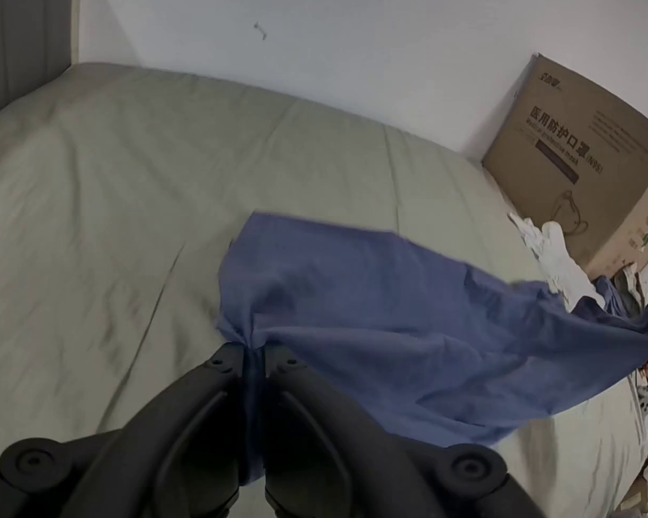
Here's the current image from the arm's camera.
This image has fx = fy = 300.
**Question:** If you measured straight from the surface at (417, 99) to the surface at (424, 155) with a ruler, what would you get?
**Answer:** 0.225m

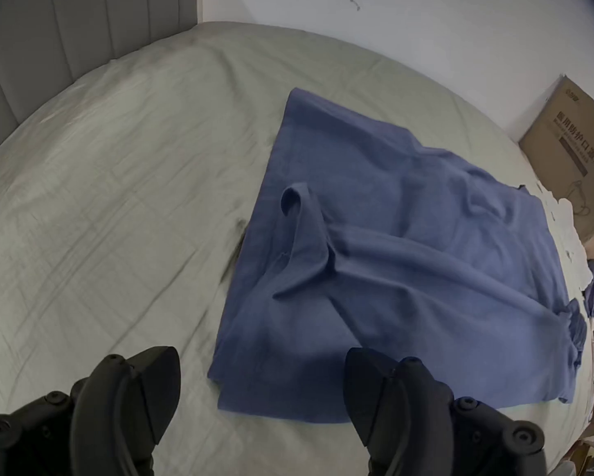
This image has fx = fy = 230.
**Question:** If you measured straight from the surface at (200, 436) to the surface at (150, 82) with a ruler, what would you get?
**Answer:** 0.445m

